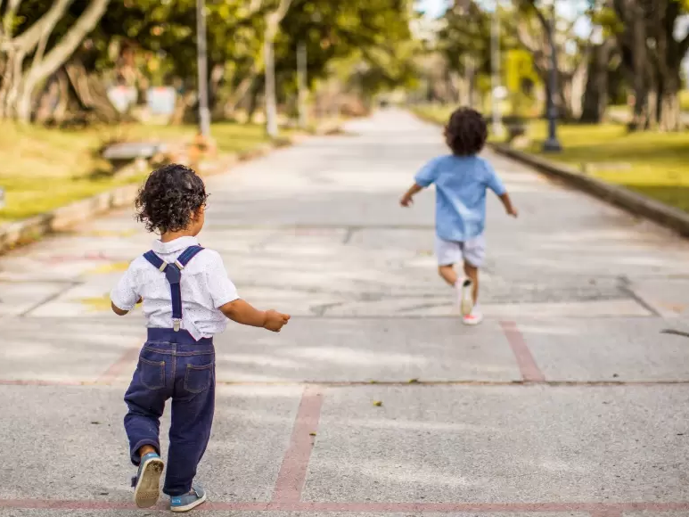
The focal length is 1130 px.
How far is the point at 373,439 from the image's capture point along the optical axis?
5.09 m

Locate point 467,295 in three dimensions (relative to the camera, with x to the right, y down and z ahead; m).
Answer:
(0.82, 0.25, 7.53)

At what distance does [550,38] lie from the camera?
98.1 ft

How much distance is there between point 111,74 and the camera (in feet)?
208

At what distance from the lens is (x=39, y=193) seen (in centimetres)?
1634

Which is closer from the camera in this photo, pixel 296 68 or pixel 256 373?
pixel 256 373

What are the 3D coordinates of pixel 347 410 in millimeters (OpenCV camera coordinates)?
(13, 753, 5598)

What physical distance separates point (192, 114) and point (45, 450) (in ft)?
160

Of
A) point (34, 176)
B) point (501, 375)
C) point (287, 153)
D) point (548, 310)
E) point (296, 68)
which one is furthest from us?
point (296, 68)

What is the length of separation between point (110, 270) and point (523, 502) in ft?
21.6

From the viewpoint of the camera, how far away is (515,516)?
4114mm

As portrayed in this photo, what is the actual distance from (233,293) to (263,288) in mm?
5173

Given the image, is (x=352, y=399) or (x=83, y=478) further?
(x=352, y=399)

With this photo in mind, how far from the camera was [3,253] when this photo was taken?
37.3 ft

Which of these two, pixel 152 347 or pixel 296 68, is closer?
pixel 152 347

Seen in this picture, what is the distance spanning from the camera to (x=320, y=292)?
9009 mm

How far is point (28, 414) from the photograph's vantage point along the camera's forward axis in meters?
5.53

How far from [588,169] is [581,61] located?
117 feet

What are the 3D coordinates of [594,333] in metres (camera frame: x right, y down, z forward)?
(1.62, 0.49, 7.32)

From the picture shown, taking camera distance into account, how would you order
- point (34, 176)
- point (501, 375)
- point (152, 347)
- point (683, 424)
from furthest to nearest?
point (34, 176) → point (501, 375) → point (683, 424) → point (152, 347)

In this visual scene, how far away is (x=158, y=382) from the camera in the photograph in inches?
160

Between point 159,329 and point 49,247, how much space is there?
819 cm

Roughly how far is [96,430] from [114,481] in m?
0.77
